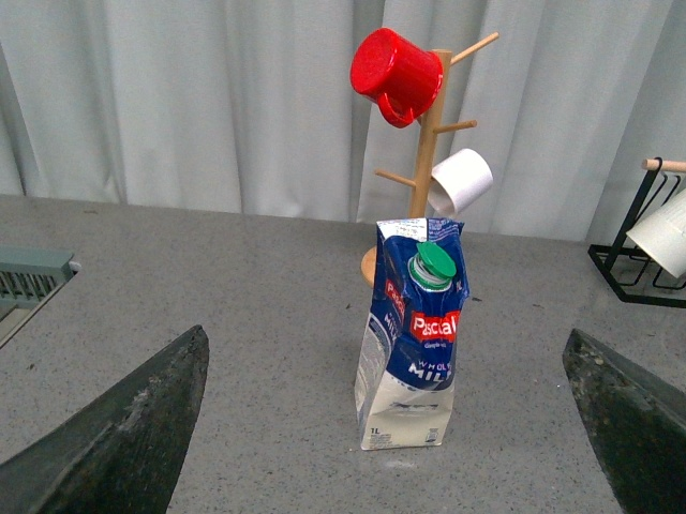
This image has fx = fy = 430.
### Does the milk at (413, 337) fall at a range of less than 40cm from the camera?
yes

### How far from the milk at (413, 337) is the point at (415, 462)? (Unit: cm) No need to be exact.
15

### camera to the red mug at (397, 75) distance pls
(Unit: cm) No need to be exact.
41

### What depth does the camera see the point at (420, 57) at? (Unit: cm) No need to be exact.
42

